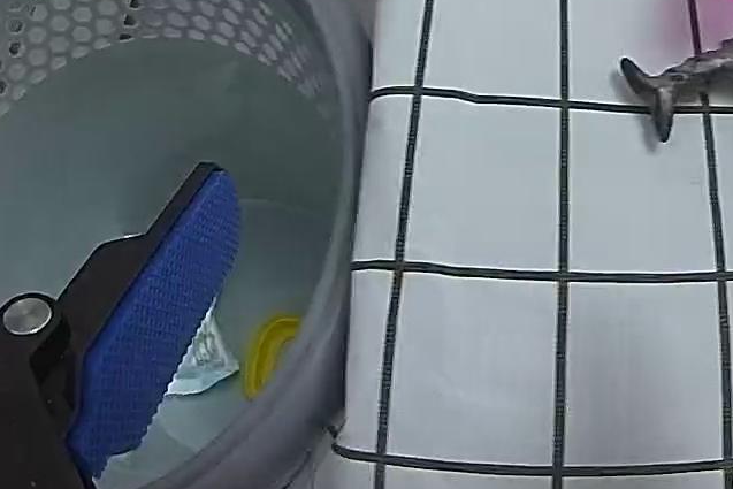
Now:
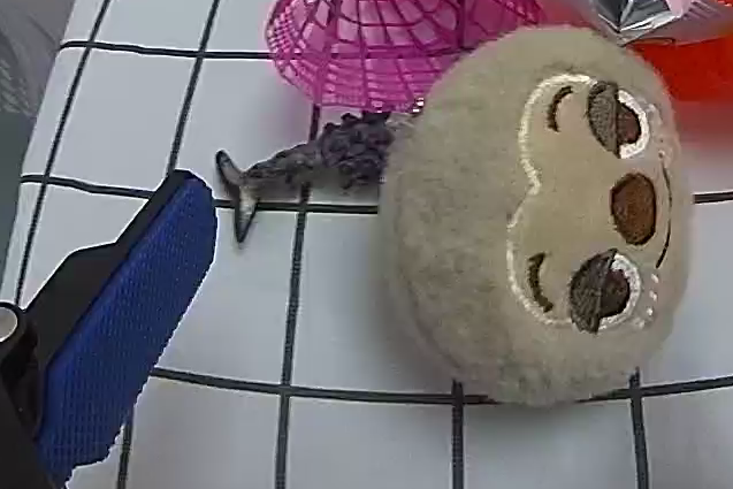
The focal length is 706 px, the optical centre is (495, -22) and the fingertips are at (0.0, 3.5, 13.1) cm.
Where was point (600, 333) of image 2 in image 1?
out of view
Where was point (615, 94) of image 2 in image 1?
out of view
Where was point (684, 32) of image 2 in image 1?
out of view
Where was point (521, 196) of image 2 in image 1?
out of view
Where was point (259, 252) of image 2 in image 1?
[676, 151]
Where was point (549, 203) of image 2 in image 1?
out of view
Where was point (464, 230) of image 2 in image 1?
out of view
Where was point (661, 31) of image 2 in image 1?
out of view
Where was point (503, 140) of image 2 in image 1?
out of view
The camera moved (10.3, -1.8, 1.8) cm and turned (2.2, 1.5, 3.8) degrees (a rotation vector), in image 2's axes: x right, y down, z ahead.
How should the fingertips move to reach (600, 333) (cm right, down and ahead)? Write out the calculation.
In image 1: out of view, so can't triangulate
Depth by eye ≈ 11.2 cm
Right of the camera ≈ 1.8 cm
Down from the camera ≈ 6.2 cm
Offset = (right, down, depth) − fingertips = (1.8, 6.2, 11.2) − (0.0, 3.5, 13.1) = (1.8, 2.7, -1.9) cm
Between the fingers? no
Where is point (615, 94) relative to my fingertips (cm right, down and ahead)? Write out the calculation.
In image 1: out of view, so can't triangulate
Depth by eye ≈ 13.4 cm
Right of the camera = (x − centre x) × depth ÷ focal length = (615 − 495) × 13.4 ÷ 706 = 2.3 cm
Down from the camera = (y − centre y) × depth ÷ focal length = (94 − (-22)) × 13.4 ÷ 706 = 2.2 cm
Offset = (right, down, depth) − fingertips = (2.3, 2.2, 13.4) − (0.0, 3.5, 13.1) = (2.3, -1.3, 0.3) cm
Between the fingers? maybe
